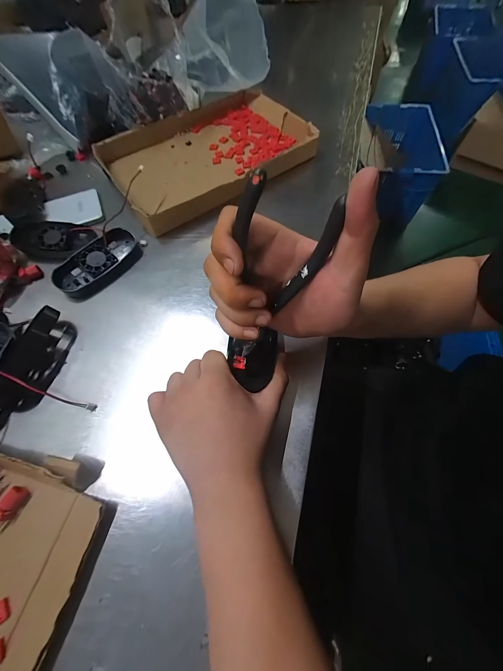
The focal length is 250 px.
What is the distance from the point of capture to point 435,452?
48.8 centimetres

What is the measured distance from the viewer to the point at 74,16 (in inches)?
23.22

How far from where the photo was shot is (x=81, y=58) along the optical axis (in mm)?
437

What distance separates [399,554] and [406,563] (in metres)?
0.012

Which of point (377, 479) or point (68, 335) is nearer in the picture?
point (68, 335)

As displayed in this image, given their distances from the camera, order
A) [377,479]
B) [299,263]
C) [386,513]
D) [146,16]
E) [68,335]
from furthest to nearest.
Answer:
[146,16] > [377,479] > [386,513] > [68,335] > [299,263]

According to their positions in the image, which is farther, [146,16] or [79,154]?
[146,16]

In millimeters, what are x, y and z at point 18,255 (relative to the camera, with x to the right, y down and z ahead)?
(-337, -116, 365)

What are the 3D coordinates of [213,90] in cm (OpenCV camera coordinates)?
(-8.4, -53.7, 55.2)

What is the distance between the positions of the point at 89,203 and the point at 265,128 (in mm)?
342

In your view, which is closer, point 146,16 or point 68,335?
point 68,335

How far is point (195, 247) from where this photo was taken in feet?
1.170

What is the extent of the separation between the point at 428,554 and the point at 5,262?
728 mm

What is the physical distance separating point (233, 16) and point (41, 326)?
0.684 metres

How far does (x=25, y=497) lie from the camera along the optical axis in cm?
22.9

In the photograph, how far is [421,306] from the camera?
25.6cm

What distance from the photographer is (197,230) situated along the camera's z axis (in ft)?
1.202

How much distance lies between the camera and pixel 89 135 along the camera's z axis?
466mm

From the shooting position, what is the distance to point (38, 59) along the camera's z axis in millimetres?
436

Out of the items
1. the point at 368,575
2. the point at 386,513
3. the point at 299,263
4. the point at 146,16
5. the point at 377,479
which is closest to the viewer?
the point at 299,263

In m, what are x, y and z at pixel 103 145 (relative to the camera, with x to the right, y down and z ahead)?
(-0.254, -0.326, 0.434)

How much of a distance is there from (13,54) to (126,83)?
0.215 meters

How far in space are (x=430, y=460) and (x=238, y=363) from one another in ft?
1.565
